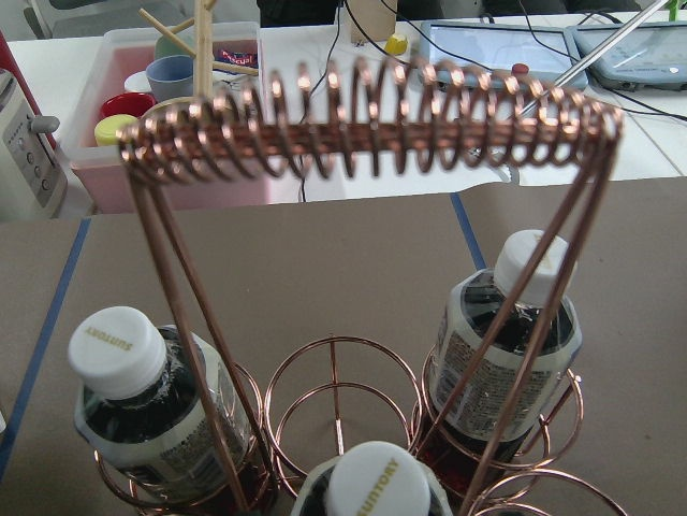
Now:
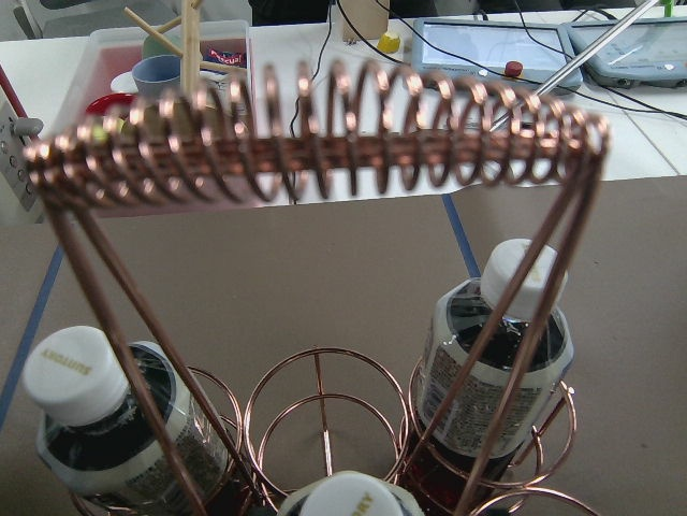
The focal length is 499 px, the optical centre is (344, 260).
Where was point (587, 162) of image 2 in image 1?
[603, 147]
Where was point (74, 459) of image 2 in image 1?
[112, 433]
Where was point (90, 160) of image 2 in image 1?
[178, 140]
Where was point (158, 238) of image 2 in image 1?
hidden
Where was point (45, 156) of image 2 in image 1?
[135, 137]
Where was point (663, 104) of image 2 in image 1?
[667, 107]
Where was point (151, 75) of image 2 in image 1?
[165, 75]
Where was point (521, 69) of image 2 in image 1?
[527, 71]
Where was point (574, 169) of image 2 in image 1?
[592, 153]
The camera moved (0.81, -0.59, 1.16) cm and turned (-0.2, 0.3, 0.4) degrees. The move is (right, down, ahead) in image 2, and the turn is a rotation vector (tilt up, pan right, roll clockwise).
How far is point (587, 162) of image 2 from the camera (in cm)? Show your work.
In image 1: (603, 147)
Lens distortion: small
Corrected for the turn = (603, 147) rotated by (0.2, -0.3, -0.4) degrees = (599, 144)
Shift in y = 144 - 162 = -18 px
Pixels from centre = 144 - 260 = -116 px
Depth = (focal length * move down - pixels from centre * move ahead) / shift = (499 * (-0.59) - (-116) * 1.16) / (-18) = (-294.41 - (-134.56)) / (-18) = -159.85 / (-18) = 8.9 cm
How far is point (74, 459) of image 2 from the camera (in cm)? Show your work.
In image 1: (112, 433)
Lens distortion: small
Corrected for the turn = (112, 433) rotated by (0.2, -0.3, -0.4) degrees = (110, 433)
Shift in x = 110 - 74 = 36 px
Pixels from centre = 110 - 344 = -234 px
Depth = (focal length * move right - pixels from centre * move ahead) / shift = (499 * 0.81 - (-234) * 1.16) / 36 = (404.19 - (-271.44)) / 36 = 675.63 / 36 = 18.8 cm
